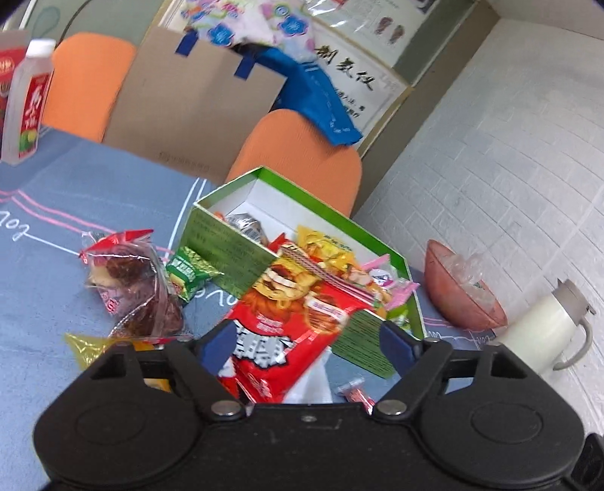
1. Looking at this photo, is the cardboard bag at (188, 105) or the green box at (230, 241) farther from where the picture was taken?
The cardboard bag is more distant.
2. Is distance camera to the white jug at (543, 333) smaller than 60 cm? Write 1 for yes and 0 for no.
1
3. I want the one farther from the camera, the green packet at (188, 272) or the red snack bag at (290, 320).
The green packet.
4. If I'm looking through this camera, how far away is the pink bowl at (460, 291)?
Roughly 44.7 cm from the viewpoint.
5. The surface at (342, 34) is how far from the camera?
The depth is 73.5 cm.
